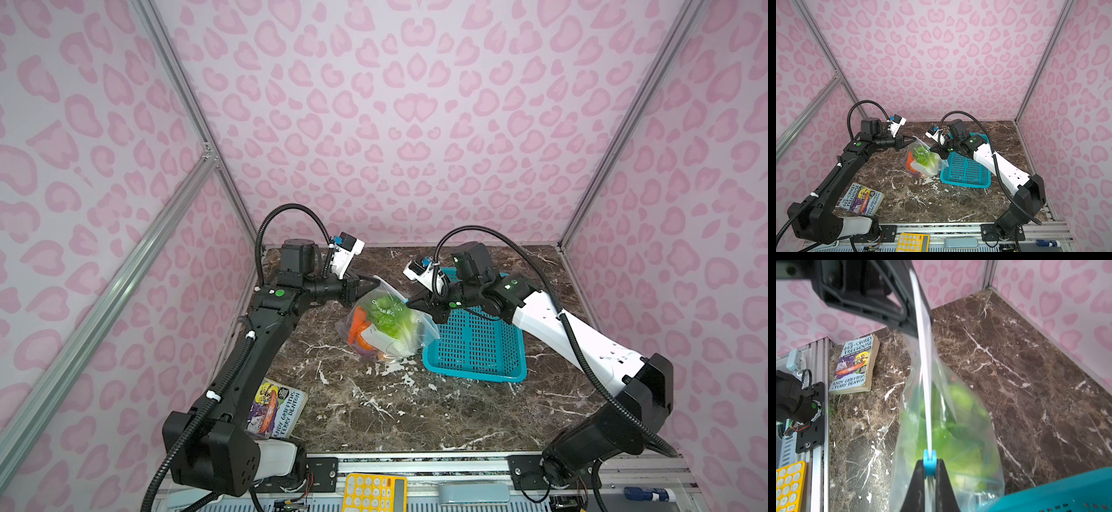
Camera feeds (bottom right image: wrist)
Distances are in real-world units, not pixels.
Between pixel 797,271 and pixel 1043,334, the distance is 59 centimeters.
Pixel 930,483 appears at a camera distance of 9 centimeters.
Of pixel 1089,419 and pixel 961,268, the one farther from the camera is pixel 961,268.
Pixel 1007,401 appears at a camera distance of 39 centimeters.
In the real scene, pixel 930,483 and pixel 969,318 are separated by 56 centimeters, point to point.
The range from the camera to pixel 1043,334 is 50 centimeters.
